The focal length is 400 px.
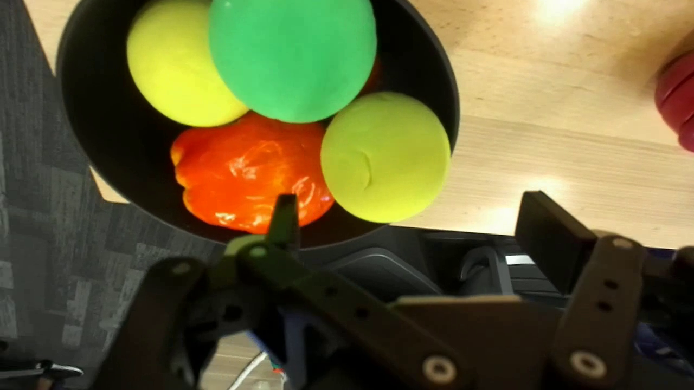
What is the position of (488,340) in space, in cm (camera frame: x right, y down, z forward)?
(2.9, 3.0, 8.2)

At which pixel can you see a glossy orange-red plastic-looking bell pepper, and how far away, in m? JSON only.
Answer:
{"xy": [244, 178], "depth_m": 0.192}

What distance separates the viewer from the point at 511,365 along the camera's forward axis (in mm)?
76

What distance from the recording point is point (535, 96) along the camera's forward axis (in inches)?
9.74

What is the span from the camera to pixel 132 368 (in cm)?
7.3

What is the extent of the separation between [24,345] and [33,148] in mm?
1962

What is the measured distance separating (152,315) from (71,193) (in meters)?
1.787

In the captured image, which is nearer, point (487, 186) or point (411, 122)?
point (411, 122)

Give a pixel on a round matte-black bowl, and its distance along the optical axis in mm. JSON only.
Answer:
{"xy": [119, 156], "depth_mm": 194}

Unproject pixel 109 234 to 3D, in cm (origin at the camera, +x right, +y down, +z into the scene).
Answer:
(-104.9, 16.3, 174.5)

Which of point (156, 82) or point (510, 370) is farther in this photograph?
point (156, 82)

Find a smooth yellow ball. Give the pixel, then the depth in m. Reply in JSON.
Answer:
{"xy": [178, 65], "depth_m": 0.161}

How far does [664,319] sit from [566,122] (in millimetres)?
186

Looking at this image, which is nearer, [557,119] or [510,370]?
[510,370]

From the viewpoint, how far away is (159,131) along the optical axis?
21.3 cm

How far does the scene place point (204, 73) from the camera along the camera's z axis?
0.164 m

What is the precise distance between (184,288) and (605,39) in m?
0.246

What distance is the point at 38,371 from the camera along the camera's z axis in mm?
2749

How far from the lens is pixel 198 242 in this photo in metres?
1.828

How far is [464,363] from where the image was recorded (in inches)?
2.67

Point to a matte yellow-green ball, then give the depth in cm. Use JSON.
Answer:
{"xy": [386, 156], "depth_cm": 16.7}

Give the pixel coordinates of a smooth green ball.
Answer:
(293, 53)
